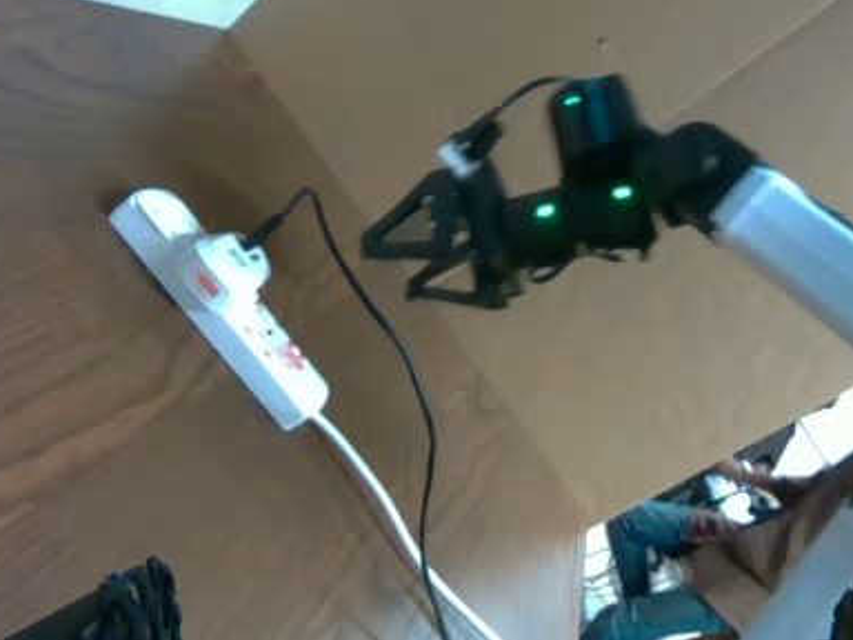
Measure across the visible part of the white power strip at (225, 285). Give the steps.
True size ≈ 20.5 cm
Opposite edges: (145, 189), (323, 402)
Size in the image = √((323 − 145)² + (402 − 189)²) = 278 px
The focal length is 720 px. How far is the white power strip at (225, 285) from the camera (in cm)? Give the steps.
Distance = focal length × true size / size in the image = 720 × 20.5 / 278 = 53.1 cm
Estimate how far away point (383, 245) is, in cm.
53.3
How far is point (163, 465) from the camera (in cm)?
44.0
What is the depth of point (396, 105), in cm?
90.1
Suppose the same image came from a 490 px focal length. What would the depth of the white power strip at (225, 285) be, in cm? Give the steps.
Distance = focal length × true size / size in the image = 490 × 20.5 / 278 = 36.1 cm
